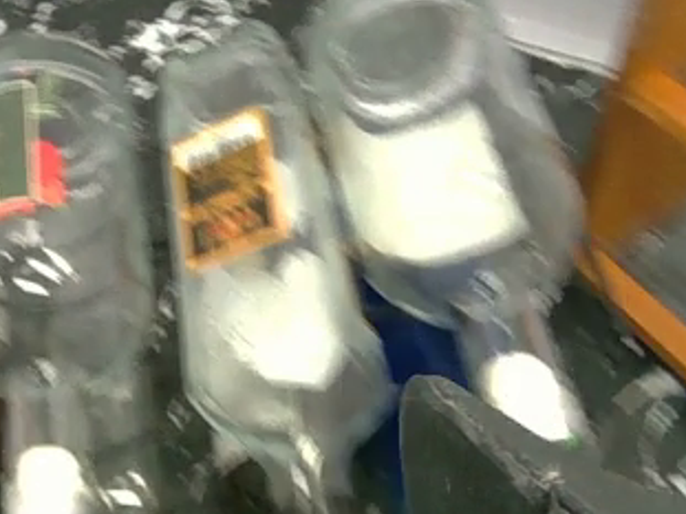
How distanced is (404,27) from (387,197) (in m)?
0.08

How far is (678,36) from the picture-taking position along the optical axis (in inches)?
17.42

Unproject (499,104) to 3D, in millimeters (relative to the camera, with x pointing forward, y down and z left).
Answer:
(443, -67, -67)

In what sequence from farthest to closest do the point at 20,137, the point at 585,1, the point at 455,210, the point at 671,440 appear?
the point at 585,1, the point at 671,440, the point at 455,210, the point at 20,137

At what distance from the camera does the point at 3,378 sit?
0.36m

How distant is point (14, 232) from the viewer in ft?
1.20

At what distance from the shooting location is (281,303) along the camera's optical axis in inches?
14.36

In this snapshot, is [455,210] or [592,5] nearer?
[455,210]

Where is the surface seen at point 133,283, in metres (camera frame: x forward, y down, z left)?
(0.393, 0.011, 0.088)

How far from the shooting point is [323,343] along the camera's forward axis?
1.169ft

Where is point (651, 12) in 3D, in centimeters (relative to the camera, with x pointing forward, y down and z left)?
(42.1, -10.1, -12.4)

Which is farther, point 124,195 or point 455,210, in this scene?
point 455,210

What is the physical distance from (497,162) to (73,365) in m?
0.21

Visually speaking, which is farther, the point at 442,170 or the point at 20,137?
the point at 442,170

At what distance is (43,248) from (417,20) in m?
0.20

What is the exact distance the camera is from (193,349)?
379 mm

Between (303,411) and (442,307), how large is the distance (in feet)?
0.26

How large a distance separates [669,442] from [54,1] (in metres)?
0.54

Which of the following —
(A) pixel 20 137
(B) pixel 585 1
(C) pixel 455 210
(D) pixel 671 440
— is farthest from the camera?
(B) pixel 585 1

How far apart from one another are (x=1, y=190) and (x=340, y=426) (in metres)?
0.16

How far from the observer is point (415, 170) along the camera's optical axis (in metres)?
0.46

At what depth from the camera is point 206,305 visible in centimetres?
38.0

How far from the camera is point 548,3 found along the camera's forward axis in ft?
2.27
